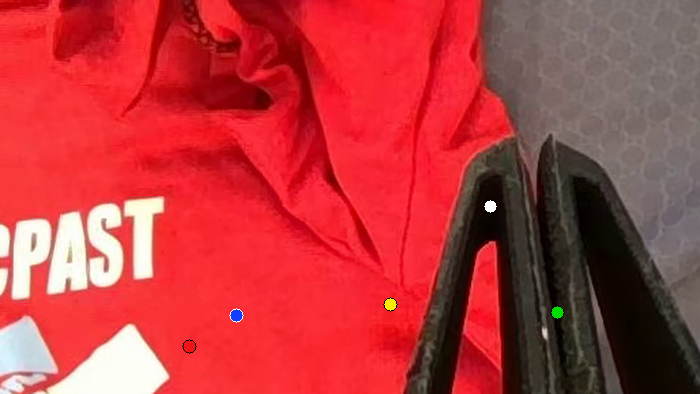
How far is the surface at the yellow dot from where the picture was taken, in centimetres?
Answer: 25.9 centimeters
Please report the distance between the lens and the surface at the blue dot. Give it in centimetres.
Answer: 27.2 centimeters
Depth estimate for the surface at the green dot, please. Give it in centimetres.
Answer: 9.4 centimeters
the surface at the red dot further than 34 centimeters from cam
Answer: no
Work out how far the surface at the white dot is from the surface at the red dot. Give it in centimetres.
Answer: 18.0 centimeters
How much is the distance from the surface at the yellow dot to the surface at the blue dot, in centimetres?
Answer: 4.8 centimeters
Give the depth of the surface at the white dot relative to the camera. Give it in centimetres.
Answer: 11.3 centimeters
